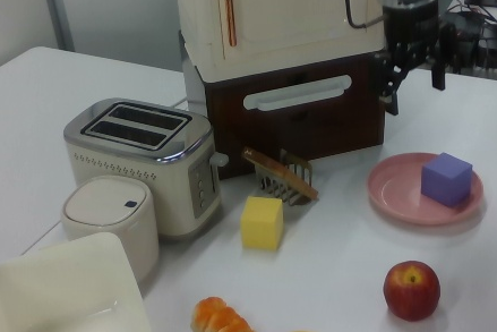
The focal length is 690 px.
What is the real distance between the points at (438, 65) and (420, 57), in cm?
5.3
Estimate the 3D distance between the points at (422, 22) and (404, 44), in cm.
4.6
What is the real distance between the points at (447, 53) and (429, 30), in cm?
10.2
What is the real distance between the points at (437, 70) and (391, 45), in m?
0.109
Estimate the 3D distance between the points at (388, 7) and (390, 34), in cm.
3.8
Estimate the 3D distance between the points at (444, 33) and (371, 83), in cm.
13.3
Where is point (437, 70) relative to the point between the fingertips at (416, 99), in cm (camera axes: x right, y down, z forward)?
3.1, -4.2, -0.4
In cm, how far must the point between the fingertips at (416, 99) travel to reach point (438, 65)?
6.0
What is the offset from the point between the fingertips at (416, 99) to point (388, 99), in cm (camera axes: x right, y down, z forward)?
-5.0, 0.2, -3.9
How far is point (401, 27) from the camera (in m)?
0.940
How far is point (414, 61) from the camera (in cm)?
98.8
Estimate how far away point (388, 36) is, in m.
0.966
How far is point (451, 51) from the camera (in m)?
1.016
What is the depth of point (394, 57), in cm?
96.8
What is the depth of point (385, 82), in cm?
97.3
